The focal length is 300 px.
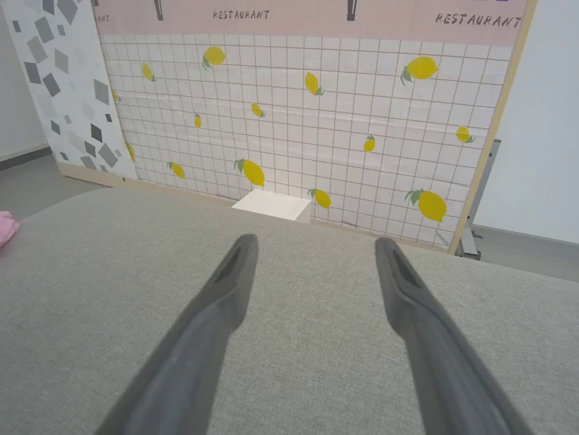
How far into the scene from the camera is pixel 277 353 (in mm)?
244

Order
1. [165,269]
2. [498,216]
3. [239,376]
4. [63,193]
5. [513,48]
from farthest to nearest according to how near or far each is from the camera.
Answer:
[63,193] > [498,216] > [513,48] > [165,269] > [239,376]

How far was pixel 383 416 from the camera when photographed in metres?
0.202

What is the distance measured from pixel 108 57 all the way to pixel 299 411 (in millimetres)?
1187

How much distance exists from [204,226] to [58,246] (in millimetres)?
180

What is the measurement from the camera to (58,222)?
0.442m

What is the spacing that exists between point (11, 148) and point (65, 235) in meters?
1.653

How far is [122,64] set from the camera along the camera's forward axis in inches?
38.47

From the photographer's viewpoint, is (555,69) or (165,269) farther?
(555,69)

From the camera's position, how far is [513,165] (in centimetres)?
79.2

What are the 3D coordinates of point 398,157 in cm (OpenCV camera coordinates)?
(28.2, -15.4, 75.3)

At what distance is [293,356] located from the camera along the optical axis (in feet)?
0.790

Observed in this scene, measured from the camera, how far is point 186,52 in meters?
0.865

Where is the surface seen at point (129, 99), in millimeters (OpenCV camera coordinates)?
(-551, -406, 1038)

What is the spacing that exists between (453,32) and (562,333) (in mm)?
602

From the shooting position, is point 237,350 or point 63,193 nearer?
point 237,350

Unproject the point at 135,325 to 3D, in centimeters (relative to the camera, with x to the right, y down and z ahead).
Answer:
(-13.8, 9.7, 27.1)

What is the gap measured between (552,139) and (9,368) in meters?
1.088

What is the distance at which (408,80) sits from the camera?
0.665m

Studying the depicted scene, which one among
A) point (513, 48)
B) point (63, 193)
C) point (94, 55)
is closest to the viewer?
point (513, 48)

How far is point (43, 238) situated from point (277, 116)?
24.23 inches

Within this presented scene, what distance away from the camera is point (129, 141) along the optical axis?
1.135m

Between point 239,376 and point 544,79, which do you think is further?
point 544,79
